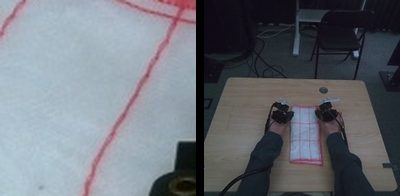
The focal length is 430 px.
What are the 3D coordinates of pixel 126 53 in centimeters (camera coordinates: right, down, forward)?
(0.8, -1.2, 12.2)

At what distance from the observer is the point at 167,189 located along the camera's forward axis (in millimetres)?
69

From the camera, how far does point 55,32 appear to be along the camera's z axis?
0.133 m

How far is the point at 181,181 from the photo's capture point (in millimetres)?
70

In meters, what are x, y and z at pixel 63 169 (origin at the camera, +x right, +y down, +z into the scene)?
(-0.008, 0.019, 0.117)

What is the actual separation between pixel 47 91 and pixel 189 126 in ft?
0.144

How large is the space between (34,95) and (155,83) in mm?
36

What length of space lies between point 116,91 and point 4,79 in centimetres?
3.3

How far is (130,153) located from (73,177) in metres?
0.017

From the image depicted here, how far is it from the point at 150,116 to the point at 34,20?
0.163 ft

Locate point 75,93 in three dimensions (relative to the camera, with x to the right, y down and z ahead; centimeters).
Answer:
(-0.6, -0.1, 12.4)

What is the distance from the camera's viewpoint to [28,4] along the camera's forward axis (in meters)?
0.140

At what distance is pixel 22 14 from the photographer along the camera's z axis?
0.454 ft

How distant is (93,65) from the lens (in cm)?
12.5

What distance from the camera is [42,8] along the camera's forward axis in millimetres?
138

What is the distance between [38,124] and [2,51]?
25mm

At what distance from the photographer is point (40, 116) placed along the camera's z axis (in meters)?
0.126

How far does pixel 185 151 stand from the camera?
84 mm
